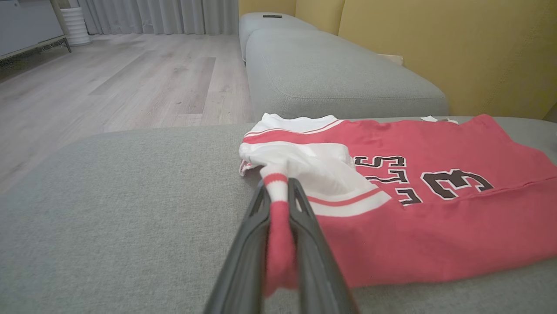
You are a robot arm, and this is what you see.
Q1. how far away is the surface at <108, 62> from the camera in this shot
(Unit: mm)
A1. 1804 millimetres.

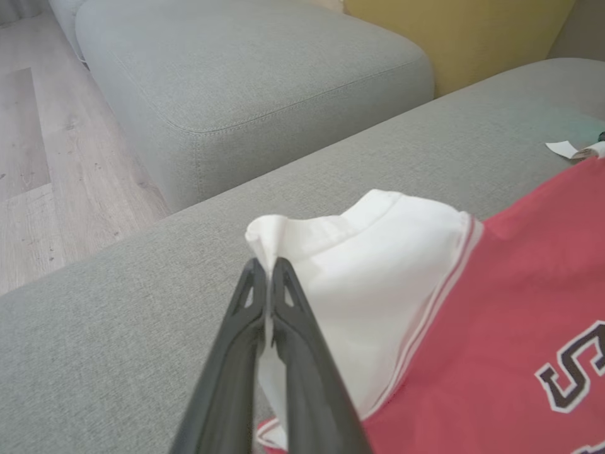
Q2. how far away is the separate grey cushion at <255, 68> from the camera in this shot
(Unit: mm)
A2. 515 millimetres.

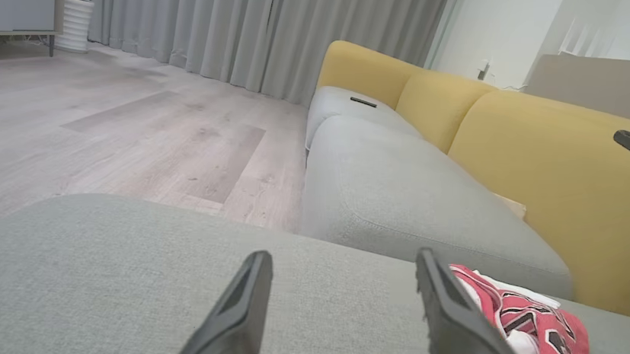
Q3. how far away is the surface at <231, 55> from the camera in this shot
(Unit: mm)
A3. 3687 millimetres.

